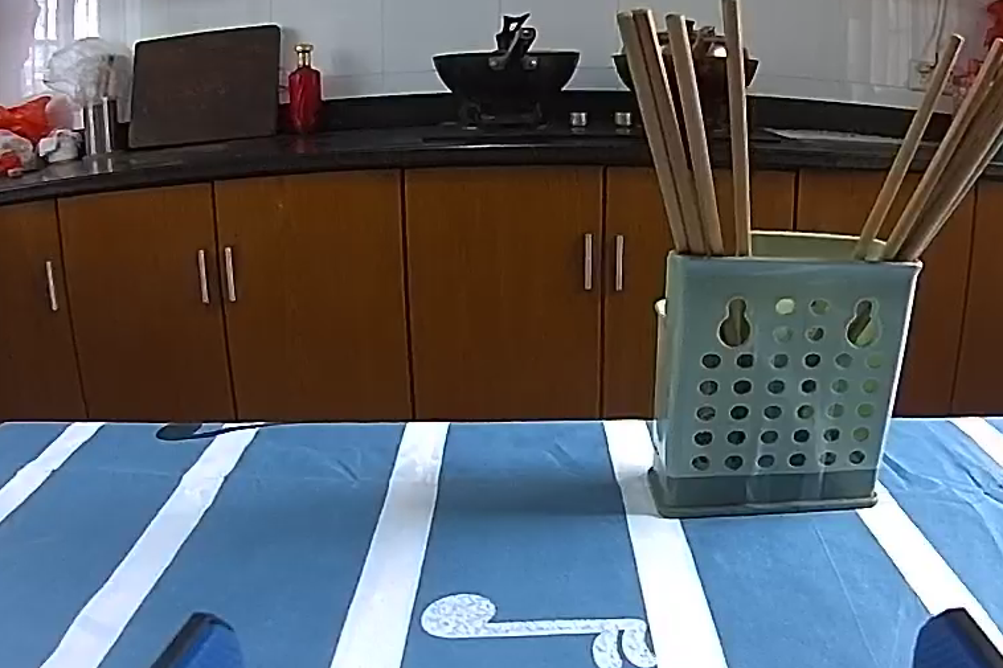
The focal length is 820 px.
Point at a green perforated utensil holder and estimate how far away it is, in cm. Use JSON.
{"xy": [780, 349], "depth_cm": 40.2}
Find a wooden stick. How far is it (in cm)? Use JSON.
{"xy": [742, 193], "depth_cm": 35.8}
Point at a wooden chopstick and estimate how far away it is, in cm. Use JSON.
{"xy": [676, 27], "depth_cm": 30.0}
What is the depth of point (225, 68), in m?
1.800
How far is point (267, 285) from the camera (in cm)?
150.1
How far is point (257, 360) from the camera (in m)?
1.553
